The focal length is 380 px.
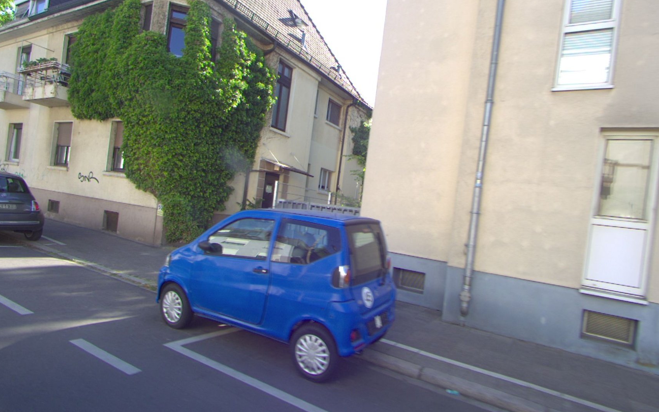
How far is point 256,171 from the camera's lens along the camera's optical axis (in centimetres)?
1308

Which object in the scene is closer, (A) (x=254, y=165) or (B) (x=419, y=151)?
(B) (x=419, y=151)

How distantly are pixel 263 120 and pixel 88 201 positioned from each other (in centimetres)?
612

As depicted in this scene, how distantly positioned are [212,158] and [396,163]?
6.35 m

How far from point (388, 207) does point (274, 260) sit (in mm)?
4042

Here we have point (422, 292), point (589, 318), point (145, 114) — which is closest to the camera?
point (589, 318)

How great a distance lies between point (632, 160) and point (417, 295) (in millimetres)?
3783

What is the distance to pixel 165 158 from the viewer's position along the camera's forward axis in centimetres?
1019

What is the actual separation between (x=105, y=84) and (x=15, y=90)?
277 inches

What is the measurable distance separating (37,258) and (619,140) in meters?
10.2

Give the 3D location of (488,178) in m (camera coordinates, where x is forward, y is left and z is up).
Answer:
(5.99, -2.48, 0.41)

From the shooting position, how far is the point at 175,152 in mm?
10381

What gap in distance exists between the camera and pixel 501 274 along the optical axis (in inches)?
228

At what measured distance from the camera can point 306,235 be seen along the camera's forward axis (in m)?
3.95

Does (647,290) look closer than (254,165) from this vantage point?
Yes

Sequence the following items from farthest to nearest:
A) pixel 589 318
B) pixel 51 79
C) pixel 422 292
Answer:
pixel 51 79
pixel 422 292
pixel 589 318

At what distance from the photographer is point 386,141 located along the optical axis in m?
7.58

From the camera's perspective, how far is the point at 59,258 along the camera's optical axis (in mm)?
7751

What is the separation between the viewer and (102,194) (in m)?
11.9

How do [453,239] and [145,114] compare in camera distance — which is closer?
[453,239]

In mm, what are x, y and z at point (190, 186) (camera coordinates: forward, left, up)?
(10929, 3978, 549)

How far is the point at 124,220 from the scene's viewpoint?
1117 centimetres

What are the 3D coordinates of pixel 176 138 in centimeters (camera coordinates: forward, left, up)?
(1042, 416, 177)
